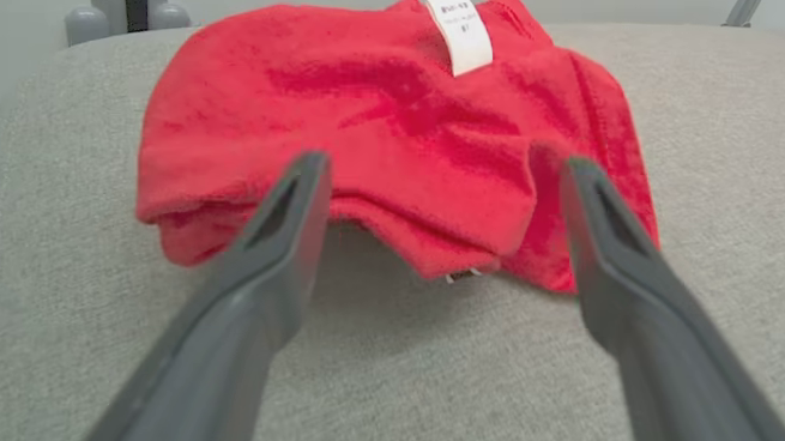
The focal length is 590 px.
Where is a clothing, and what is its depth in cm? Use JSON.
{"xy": [296, 78], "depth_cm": 19.7}
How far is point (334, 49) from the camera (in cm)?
20.4
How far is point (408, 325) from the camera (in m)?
0.214
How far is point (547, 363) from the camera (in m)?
0.212
